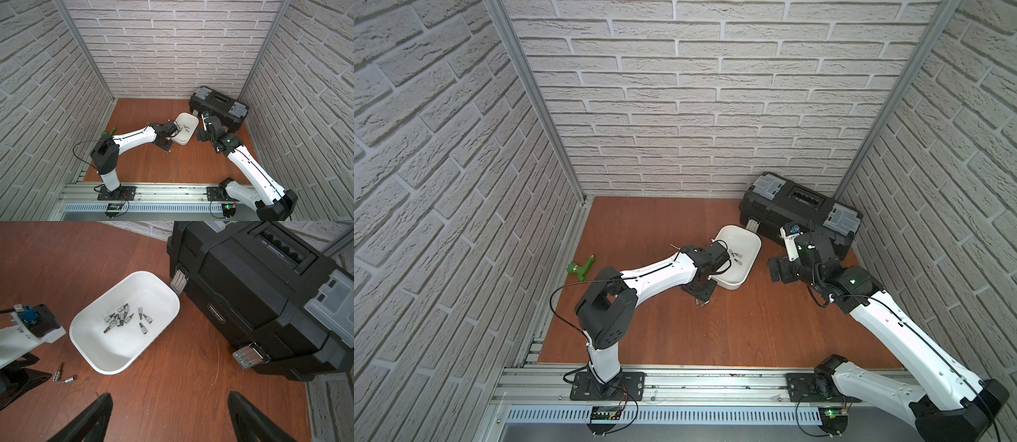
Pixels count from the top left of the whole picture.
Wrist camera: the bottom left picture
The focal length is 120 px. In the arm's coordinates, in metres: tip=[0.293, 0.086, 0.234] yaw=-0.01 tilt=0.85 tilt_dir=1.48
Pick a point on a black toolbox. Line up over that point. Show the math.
Black toolbox: at (249, 288)
Where the gripper would land: (163, 388)
Error right in the image ~ 0.139 m
Error up in the image ~ 0.156 m
Image right, in the arm's axes = (cos(yaw), sin(yaw)) = (cos(-0.01), sin(-0.01)) = (1.000, -0.010)
Image up, in the arm's axes = (-sin(yaw), cos(yaw)) = (0.010, 1.000)
Move = error right * image right + error up * image up = 0.139 * (1.000, -0.010) + 0.156 * (0.010, 1.000) = (0.141, 0.155) m
Target = tip + move = (0.293, 0.086) + (0.141, 0.155) = (0.434, 0.241) m
Distance to move = sqrt(0.141**2 + 0.155**2) = 0.210 m
Lined up before the move (within 0.02 m)? 0.210 >= 0.02, so no
